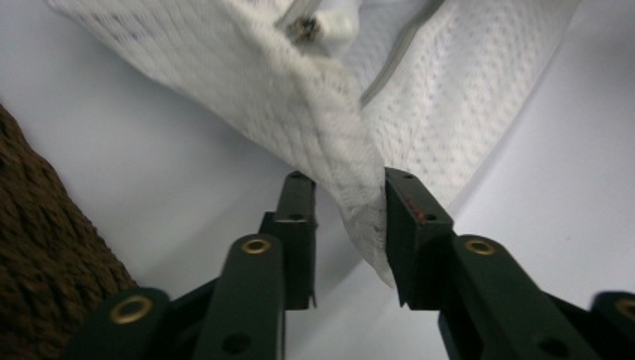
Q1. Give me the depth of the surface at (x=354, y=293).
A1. 13.8 cm

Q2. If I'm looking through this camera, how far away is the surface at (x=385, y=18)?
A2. 15.7 cm

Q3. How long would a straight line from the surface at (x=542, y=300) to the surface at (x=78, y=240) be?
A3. 13.1 cm

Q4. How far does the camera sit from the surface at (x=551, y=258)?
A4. 15.5 cm

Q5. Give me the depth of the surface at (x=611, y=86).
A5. 19.9 cm

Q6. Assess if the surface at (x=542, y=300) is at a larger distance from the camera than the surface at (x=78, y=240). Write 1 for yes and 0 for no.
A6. 0

